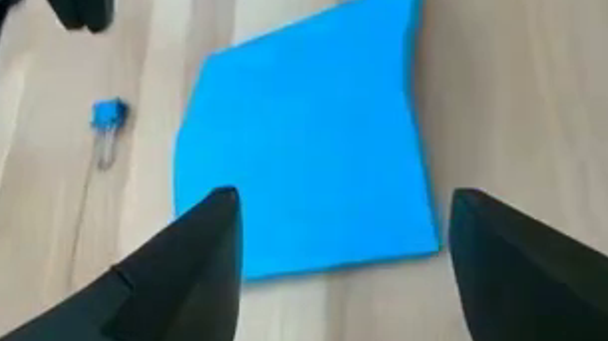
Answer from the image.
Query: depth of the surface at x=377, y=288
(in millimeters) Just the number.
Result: 151
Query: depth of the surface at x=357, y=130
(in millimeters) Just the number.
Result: 158
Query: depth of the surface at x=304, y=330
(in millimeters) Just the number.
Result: 160
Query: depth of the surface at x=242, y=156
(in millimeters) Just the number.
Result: 179
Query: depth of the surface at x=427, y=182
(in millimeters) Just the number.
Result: 147
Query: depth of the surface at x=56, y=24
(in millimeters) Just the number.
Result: 304
